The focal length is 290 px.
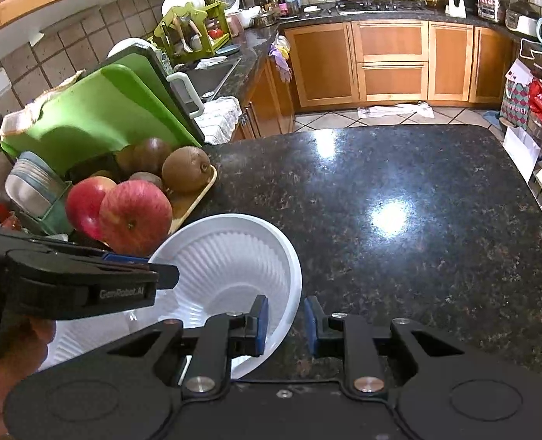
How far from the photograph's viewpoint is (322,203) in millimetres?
296

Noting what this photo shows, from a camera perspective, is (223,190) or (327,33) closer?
(223,190)

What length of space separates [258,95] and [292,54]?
109.7cm

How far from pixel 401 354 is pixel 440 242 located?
199mm

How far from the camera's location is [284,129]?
6.210 ft

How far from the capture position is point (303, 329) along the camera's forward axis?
0.21 metres

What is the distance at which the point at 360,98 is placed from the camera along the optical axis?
2242mm

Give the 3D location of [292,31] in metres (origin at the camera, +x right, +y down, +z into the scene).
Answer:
(0.145, -1.458, 1.866)

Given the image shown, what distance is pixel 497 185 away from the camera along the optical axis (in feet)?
0.82

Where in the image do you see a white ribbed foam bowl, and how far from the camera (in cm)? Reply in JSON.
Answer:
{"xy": [225, 264], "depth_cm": 22.1}

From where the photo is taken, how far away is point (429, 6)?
1723 mm

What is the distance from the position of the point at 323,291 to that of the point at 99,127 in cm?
43.4

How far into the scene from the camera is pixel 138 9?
1174 millimetres

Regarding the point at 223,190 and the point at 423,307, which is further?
the point at 223,190

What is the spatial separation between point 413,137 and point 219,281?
297 millimetres

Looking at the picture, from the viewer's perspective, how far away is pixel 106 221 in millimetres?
257

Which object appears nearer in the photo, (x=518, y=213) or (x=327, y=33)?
(x=518, y=213)

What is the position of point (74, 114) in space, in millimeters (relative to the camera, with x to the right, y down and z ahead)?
(-320, -173, 361)
